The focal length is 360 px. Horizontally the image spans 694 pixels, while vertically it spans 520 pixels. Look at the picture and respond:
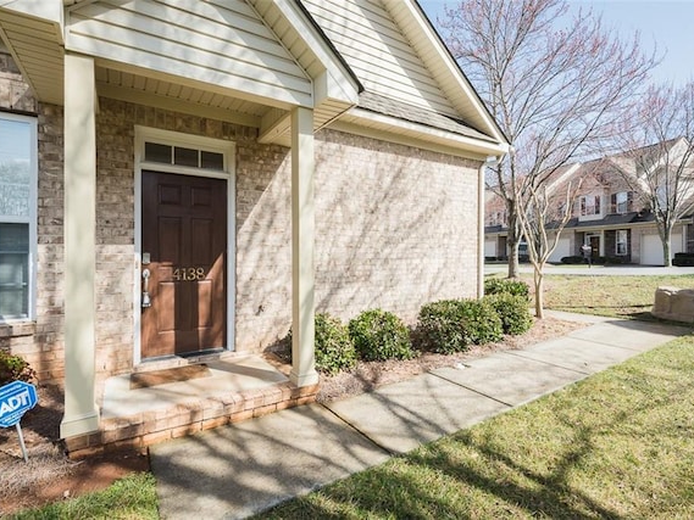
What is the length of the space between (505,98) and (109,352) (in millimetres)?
10972

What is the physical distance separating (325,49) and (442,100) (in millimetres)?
4644

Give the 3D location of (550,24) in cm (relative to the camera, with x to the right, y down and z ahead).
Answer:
(534, -618, 960)

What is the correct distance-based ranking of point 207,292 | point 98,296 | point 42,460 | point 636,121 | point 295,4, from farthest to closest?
point 636,121
point 207,292
point 98,296
point 295,4
point 42,460

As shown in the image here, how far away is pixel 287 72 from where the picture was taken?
3.63 m

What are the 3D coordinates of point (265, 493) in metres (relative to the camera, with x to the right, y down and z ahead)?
(-0.56, 1.60, 2.46)

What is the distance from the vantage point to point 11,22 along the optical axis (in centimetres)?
248

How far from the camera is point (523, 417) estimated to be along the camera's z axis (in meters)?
3.56

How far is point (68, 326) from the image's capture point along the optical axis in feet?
8.89

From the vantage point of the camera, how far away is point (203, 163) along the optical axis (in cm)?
473

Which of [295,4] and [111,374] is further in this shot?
[111,374]

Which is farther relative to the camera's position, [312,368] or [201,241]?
[201,241]

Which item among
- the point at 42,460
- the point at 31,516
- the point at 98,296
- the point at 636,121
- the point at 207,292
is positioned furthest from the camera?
the point at 636,121

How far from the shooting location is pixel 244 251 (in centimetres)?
494

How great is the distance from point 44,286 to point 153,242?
3.77ft

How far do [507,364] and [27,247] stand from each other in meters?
6.06

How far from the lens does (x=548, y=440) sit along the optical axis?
316 centimetres

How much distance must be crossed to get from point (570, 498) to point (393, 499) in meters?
1.20

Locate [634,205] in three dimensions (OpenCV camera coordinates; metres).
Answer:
(20.07, -3.83, 25.64)

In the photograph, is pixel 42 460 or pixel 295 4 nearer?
pixel 42 460

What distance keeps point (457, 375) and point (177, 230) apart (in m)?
4.04

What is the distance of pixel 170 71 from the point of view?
3054mm

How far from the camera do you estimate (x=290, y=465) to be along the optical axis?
2768 mm
